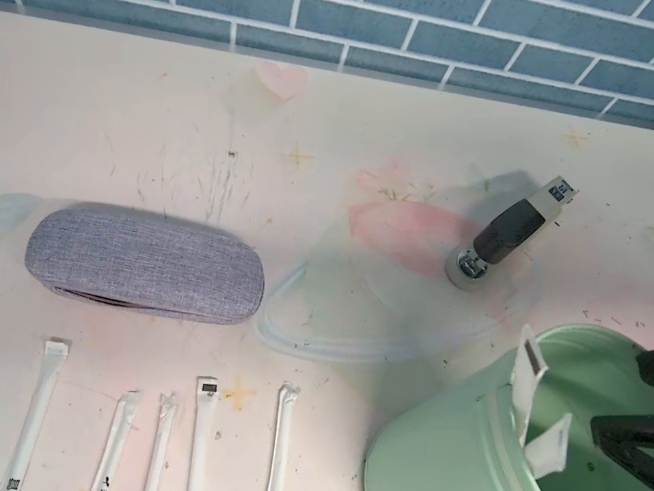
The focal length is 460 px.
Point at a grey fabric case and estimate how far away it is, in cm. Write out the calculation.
Location: (119, 256)
Endpoints: (30, 239), (263, 285)
Span in pixels = √((263 - 30)² + (285 - 239)²) = 237 px
Physical span ≈ 16.0 cm
Depth = focal length × physical span / span in pixels = 460 × 16.0 / 237 = 31.1 cm
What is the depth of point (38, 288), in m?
0.330
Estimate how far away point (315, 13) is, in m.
0.469
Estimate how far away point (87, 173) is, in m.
0.377
